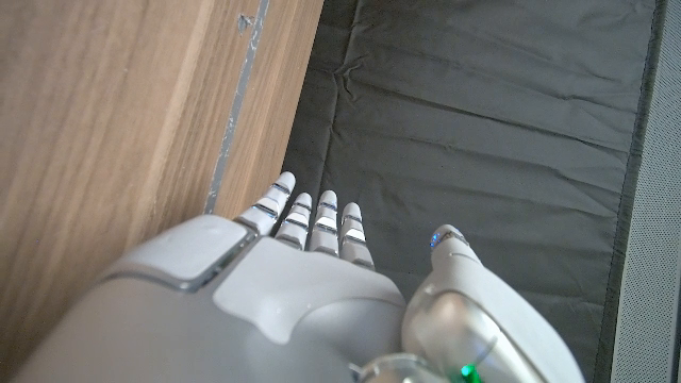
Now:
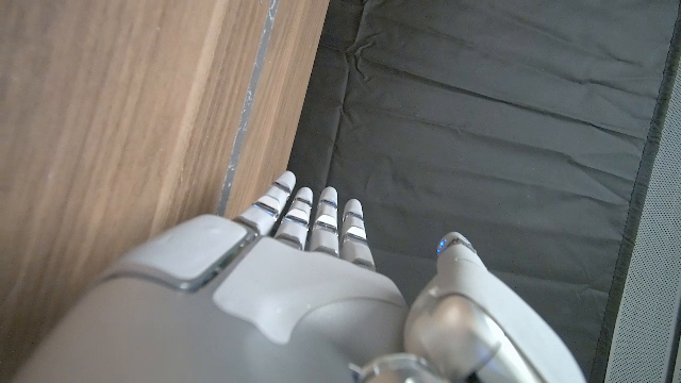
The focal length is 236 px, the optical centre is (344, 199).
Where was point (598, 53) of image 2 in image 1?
[578, 71]
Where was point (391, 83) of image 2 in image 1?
[379, 102]
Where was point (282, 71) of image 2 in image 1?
[267, 96]
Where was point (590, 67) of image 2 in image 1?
[571, 84]
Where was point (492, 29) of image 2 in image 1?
[475, 49]
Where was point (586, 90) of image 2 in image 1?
[569, 106]
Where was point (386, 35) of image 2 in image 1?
[374, 57]
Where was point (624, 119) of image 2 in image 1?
[607, 133]
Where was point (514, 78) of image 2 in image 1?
[499, 95]
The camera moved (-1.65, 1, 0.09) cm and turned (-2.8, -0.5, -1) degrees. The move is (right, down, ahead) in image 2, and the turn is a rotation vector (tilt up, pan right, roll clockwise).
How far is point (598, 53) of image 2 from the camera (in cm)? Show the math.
Same point in image 1: (578, 71)
Lens distortion: small, but non-square pixels can throw off triangulation
Depth ≈ 56.9 cm
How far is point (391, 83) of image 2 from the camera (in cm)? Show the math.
Same point in image 1: (379, 102)
Lens distortion: small, but non-square pixels can throw off triangulation
Depth ≈ 54.6 cm
